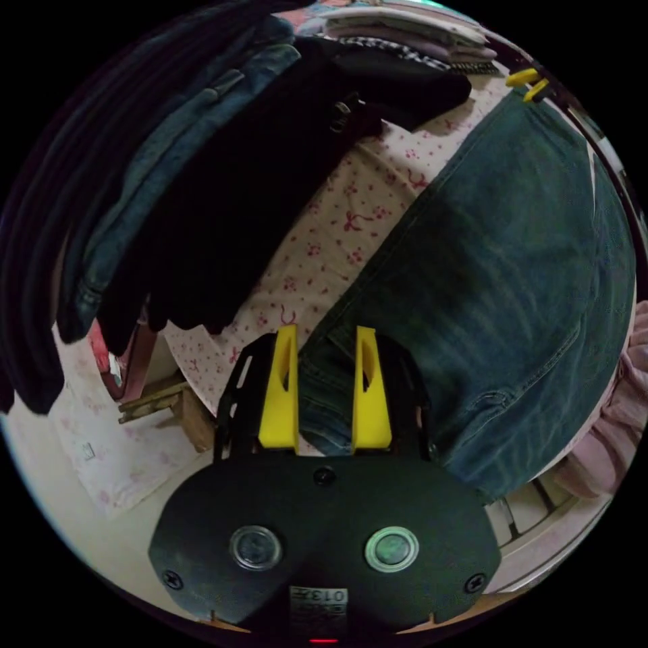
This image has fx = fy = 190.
The spot at pixel column 449, row 326 or the spot at pixel column 315, row 297: which one is farther away from the camera? Ranking the spot at pixel column 449, row 326 and the spot at pixel column 315, row 297 by depth, the farther comes out as the spot at pixel column 315, row 297.
The spot at pixel column 457, row 181 or the spot at pixel column 366, row 163: which one is farther away from the camera? Ranking the spot at pixel column 457, row 181 and the spot at pixel column 366, row 163 by depth, the farther comes out as the spot at pixel column 366, row 163.
The spot at pixel column 347, row 250 or the spot at pixel column 460, row 341: which one is farther away from the camera? Ranking the spot at pixel column 347, row 250 and the spot at pixel column 460, row 341 by depth, the farther comes out as the spot at pixel column 347, row 250.
